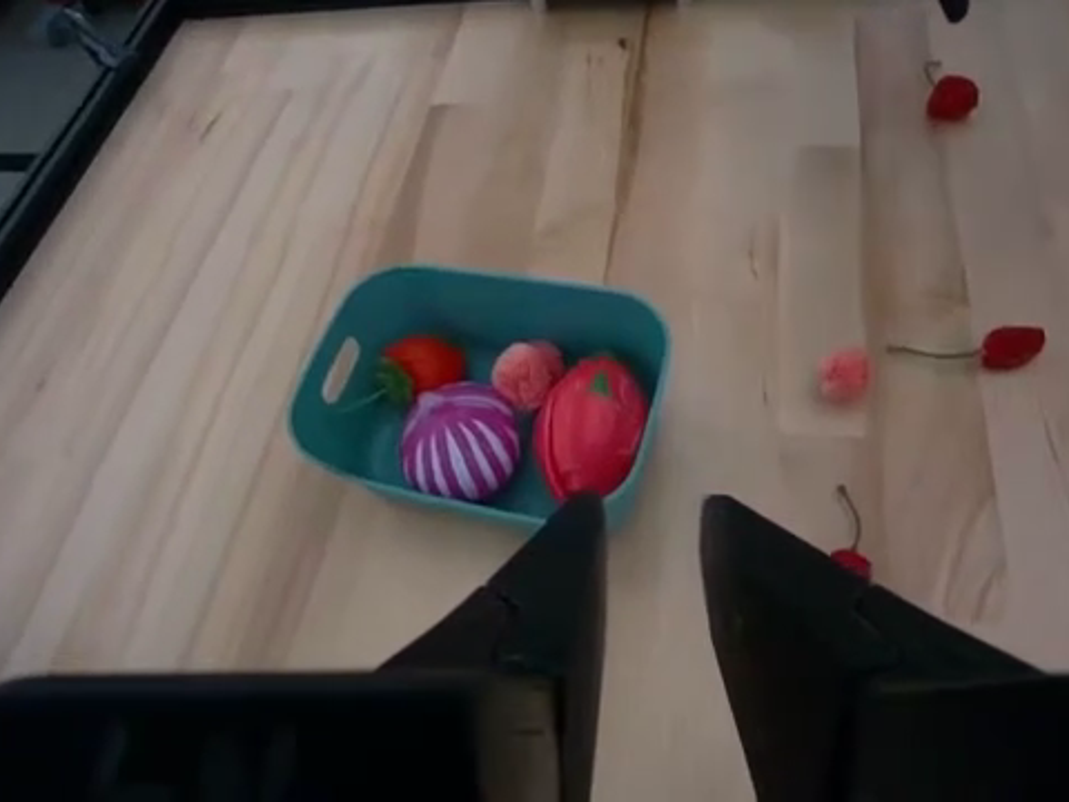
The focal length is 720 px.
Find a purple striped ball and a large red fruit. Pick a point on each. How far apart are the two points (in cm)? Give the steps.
Purple striped ball: at (459, 448), depth ≈ 30.8 cm
Large red fruit: at (589, 431), depth ≈ 29.8 cm
Gap in the image plane ≈ 5.6 cm
Depth gap = 30.8 − 29.8 = 1.0 cm
Distance = √(gap in the image plane² + depth gap²) = √(5.6² + 1.0²) = 5.7 cm
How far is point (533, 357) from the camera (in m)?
0.335
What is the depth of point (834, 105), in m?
0.443
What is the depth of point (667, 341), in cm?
30.4
